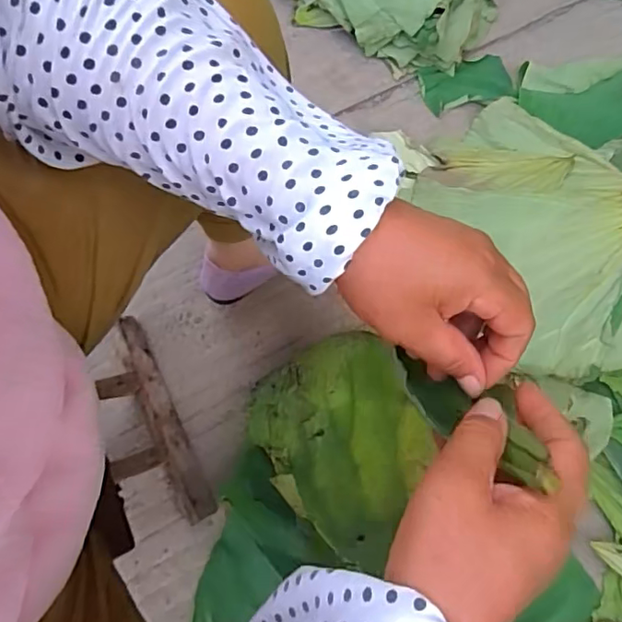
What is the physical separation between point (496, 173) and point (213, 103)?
610 millimetres

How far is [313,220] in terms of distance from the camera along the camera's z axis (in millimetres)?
267

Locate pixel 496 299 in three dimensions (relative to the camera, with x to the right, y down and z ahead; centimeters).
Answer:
(9.5, -0.6, 27.2)

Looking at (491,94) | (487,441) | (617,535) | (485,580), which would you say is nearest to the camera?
(485,580)

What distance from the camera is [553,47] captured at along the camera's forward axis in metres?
0.878

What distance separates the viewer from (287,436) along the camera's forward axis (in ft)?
2.259

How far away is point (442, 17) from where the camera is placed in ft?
2.688

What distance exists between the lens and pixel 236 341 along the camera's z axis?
0.813 meters

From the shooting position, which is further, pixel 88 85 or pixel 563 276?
pixel 563 276

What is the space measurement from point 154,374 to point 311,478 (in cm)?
27.5

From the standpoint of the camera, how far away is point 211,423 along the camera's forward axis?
0.784m

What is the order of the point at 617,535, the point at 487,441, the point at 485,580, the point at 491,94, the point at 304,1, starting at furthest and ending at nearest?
the point at 304,1 → the point at 491,94 → the point at 617,535 → the point at 487,441 → the point at 485,580

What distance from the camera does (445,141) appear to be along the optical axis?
0.836 metres

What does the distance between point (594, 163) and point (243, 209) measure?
656mm

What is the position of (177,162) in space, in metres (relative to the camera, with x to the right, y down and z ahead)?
(-0.067, -0.078, 0.297)

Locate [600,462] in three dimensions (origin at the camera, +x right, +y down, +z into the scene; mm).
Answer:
(379, 195, 702)

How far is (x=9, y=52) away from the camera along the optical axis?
284 millimetres

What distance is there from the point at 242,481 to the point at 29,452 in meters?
0.468

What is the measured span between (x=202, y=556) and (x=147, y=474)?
0.122 m

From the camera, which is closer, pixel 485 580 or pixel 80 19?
pixel 485 580

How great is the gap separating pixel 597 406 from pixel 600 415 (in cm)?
1.0

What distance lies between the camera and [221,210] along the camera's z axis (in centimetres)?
32.6

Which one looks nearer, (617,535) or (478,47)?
(617,535)
